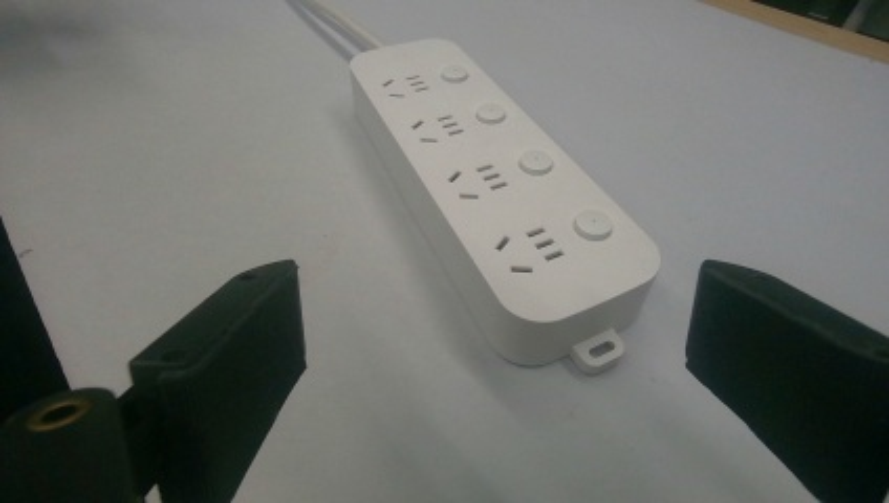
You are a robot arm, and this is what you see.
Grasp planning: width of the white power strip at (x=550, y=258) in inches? That'd be about 2.9 inches.
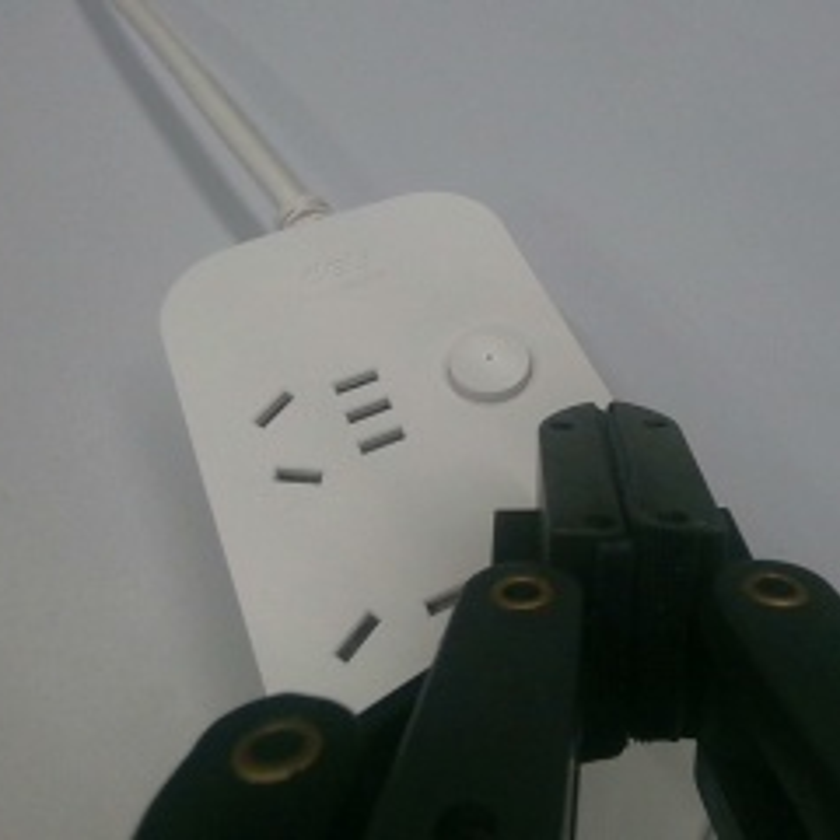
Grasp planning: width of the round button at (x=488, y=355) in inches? That'd be about 0.5 inches.
